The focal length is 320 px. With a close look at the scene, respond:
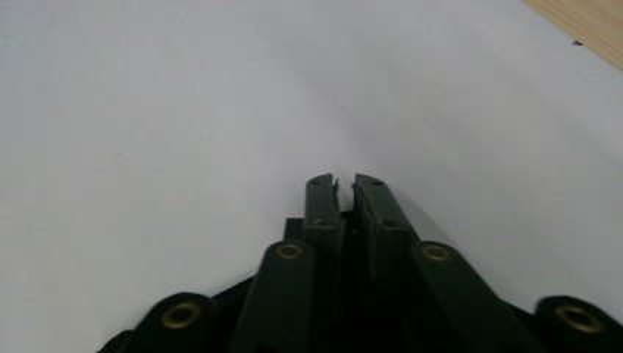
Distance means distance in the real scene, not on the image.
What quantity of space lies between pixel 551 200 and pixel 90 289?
0.17 meters

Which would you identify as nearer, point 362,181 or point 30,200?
point 362,181

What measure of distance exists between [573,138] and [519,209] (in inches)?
1.45

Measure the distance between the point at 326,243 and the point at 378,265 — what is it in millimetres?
13

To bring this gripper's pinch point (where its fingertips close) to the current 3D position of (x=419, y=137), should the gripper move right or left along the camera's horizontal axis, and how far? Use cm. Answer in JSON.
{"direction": "right", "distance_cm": 3.3}

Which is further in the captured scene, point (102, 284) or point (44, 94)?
point (44, 94)

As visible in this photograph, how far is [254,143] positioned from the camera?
5.01 inches

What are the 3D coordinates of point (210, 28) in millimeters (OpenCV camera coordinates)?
(-47, -70, 150)

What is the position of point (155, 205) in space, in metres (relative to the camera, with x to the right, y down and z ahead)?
(-0.059, 0.011, 0.121)

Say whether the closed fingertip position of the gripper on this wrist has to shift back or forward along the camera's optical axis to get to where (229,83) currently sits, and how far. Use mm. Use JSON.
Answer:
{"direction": "forward", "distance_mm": 26}

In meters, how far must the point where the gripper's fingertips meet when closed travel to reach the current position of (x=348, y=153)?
0.02

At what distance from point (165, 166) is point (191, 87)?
0.04 metres

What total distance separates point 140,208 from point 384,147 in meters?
0.10

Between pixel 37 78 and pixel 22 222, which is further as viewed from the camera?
pixel 37 78

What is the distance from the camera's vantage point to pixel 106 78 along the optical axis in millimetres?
144

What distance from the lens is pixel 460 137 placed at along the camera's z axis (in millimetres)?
122

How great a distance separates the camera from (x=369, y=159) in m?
0.12

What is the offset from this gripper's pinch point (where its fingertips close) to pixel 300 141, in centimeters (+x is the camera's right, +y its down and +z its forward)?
(-1.3, -2.0, 1.4)

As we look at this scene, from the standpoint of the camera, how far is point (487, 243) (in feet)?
0.35

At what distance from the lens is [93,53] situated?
150mm

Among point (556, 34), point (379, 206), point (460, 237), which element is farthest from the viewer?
point (556, 34)

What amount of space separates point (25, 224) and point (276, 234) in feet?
0.32

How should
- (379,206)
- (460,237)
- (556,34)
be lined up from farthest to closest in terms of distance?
(556,34) → (460,237) → (379,206)

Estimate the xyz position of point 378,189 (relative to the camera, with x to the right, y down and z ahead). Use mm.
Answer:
(19, 4, 89)

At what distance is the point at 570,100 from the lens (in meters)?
0.12

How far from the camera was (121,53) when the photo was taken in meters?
0.15

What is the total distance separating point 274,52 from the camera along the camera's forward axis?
0.468 feet
